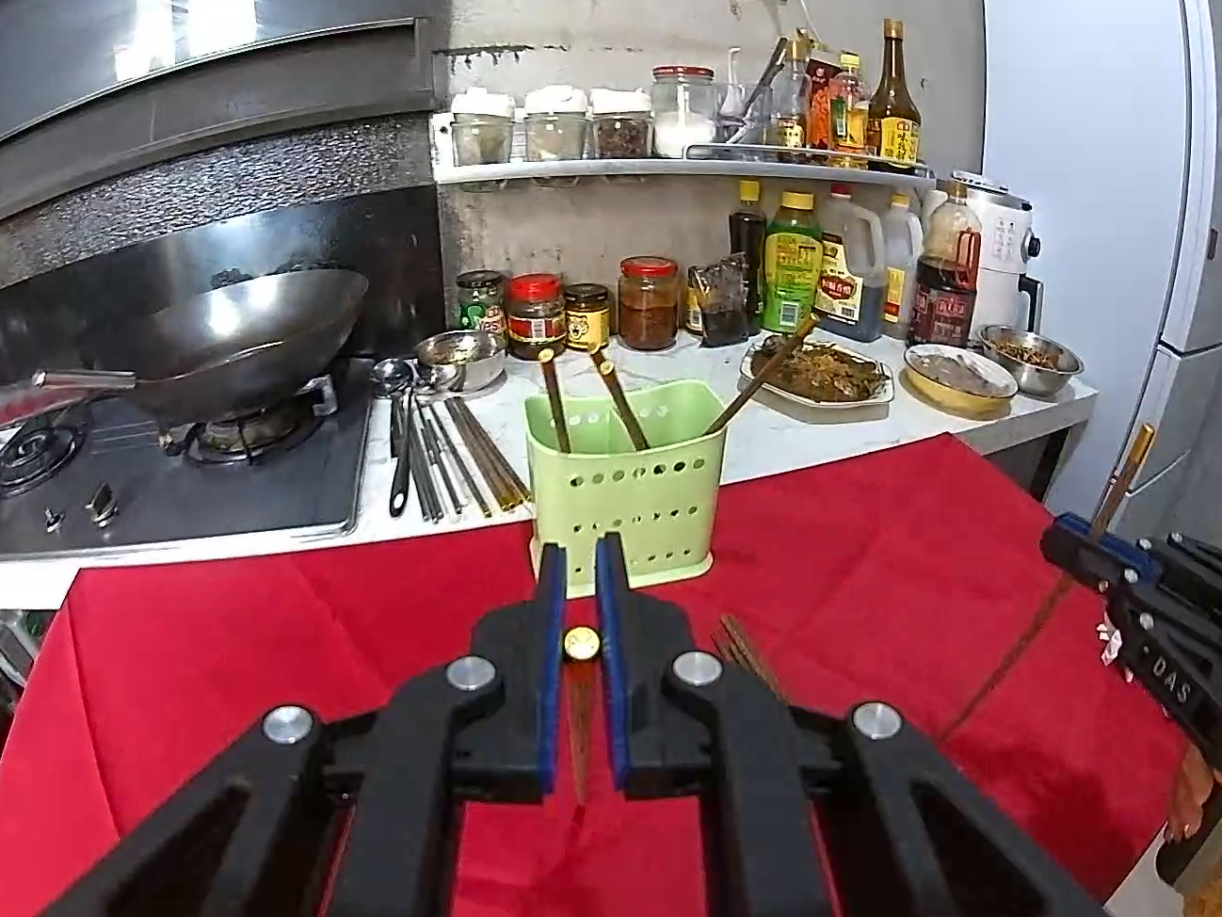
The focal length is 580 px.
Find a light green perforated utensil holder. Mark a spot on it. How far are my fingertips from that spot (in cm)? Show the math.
Where the fingertips would meet: pixel (573, 572), depth ≈ 13.1 cm
Light green perforated utensil holder: pixel (656, 498), depth ≈ 40.1 cm
Ahead = object depth - fingertip depth = 40.1 - 13.1 = 27.0 cm
Right of the fingertips ≈ 5.8 cm
Down from the fingertips ≈ 1.9 cm
Straight-line distance = √(ahead² + right² + down²) = √(27.0² + 5.8² + 1.9²) = 27.7 cm
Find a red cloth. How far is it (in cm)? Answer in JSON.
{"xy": [892, 574], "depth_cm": 42.6}
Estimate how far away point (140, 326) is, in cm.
62.0
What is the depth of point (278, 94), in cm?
61.0
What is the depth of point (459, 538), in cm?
48.8
